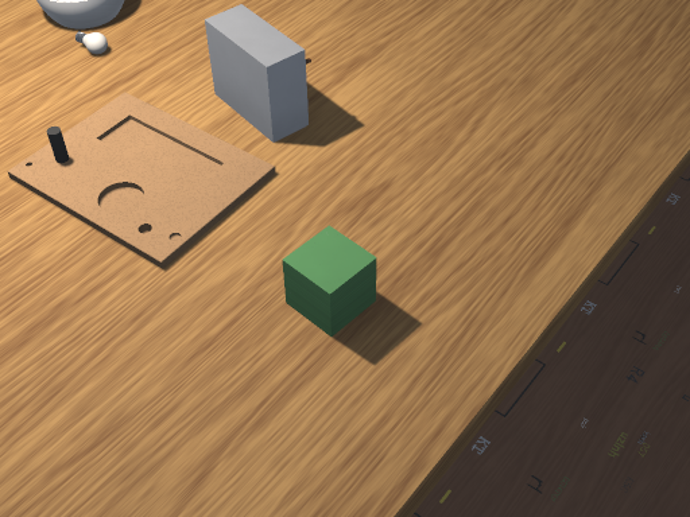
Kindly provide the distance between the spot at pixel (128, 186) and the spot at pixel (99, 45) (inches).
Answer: about 9.0 inches
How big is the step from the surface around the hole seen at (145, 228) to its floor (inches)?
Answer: about 0.3 inches
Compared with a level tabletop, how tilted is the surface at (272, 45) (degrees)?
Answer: about 0°
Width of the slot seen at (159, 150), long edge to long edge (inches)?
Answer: about 1.8 inches
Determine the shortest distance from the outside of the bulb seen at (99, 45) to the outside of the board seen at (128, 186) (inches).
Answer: about 3.4 inches
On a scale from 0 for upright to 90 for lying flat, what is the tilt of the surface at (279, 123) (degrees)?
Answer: about 0°
